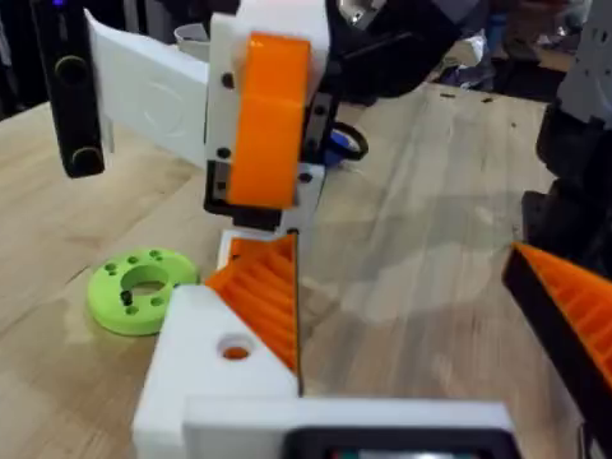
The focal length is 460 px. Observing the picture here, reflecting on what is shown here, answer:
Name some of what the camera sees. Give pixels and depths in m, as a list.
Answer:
- lime-green disc (142,277): 0.394 m

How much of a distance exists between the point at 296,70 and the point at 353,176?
1.467ft

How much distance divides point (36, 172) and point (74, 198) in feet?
0.263

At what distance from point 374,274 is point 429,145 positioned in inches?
12.64

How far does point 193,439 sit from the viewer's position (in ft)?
0.391

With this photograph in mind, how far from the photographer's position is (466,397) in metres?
0.339

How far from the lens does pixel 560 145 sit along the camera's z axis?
0.428 meters

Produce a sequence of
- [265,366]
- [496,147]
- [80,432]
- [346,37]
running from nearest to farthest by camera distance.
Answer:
[265,366]
[80,432]
[346,37]
[496,147]

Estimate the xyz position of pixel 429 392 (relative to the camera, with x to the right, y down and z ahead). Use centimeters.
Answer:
(8.9, 11.8, 33.9)

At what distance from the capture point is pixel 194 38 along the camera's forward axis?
863 mm

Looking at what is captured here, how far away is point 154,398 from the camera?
0.121 meters

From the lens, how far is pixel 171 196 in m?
0.520

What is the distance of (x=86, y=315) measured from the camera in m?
0.367

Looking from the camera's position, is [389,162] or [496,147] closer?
[389,162]

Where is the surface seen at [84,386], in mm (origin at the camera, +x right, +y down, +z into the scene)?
(-153, 109, 316)

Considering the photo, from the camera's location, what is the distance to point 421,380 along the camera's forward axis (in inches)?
13.63

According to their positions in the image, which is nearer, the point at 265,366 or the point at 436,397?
the point at 265,366

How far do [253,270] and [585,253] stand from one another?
1.292 feet
